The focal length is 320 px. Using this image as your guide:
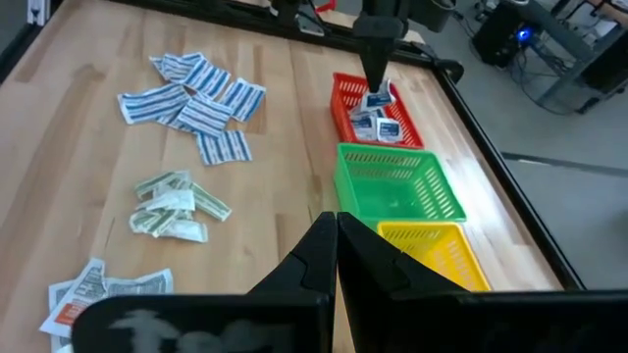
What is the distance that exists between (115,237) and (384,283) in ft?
1.052

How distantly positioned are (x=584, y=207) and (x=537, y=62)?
181.0 centimetres

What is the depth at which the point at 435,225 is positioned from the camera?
365mm

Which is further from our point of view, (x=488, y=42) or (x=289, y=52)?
(x=488, y=42)

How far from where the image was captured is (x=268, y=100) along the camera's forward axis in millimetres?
503

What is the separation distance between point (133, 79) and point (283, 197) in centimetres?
27.0

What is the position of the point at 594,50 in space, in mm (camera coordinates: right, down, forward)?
(2415, -1055, 2715)

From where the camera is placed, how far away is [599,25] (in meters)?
2.806

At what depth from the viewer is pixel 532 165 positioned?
2.299 metres

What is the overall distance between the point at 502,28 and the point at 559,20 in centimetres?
44.5

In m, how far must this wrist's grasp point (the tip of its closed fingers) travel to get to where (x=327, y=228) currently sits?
0.020

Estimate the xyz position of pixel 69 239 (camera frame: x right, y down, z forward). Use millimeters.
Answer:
(-225, 61, 291)

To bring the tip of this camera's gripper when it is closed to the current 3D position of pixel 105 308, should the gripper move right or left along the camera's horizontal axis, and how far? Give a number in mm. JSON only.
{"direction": "left", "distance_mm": 33}

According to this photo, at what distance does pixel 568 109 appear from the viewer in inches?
122.77

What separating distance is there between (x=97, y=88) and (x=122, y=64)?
0.062 metres

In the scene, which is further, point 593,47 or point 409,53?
point 593,47

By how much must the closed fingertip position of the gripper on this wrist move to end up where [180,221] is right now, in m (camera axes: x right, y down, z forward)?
(-0.147, 0.030, 0.217)

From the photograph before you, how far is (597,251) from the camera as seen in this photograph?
6.276ft

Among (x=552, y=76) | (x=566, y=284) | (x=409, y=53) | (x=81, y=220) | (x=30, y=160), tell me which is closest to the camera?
(x=81, y=220)

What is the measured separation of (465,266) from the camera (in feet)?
1.165

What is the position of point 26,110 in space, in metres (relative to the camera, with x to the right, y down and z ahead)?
(-0.329, -0.072, 0.362)

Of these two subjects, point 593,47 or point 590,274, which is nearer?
point 590,274

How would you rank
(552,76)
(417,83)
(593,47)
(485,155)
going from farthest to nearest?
(552,76) → (593,47) → (417,83) → (485,155)

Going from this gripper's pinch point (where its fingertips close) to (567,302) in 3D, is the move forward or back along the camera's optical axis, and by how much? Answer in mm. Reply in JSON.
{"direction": "back", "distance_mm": 74}

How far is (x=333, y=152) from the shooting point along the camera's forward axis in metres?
0.474

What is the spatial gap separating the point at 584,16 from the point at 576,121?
0.945m

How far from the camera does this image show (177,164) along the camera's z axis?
1.244 feet
